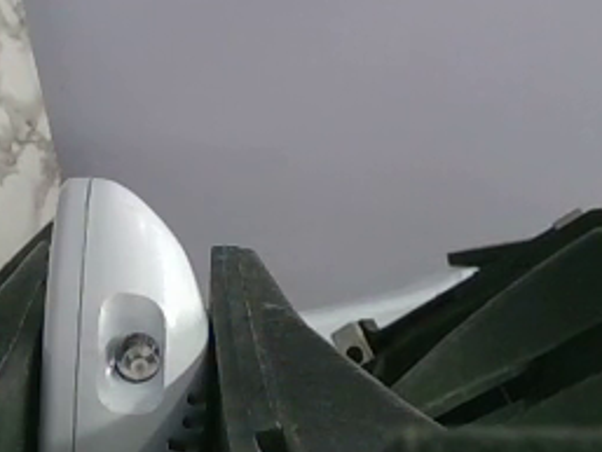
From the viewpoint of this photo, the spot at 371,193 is 0.824 meters away.
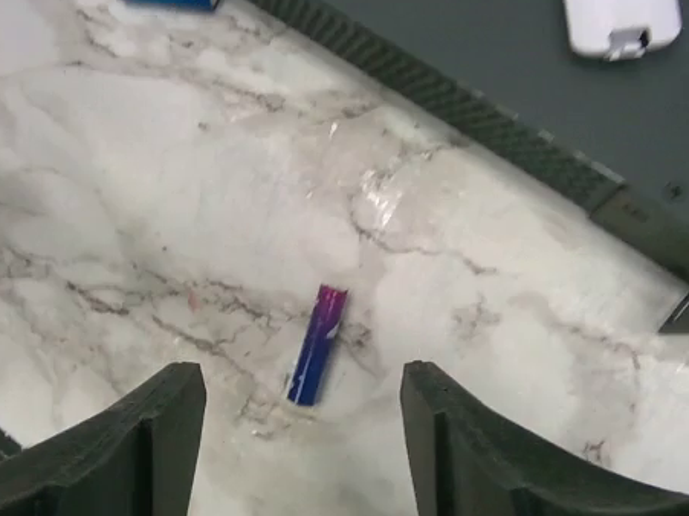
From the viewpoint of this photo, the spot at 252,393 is 0.221 meters away.
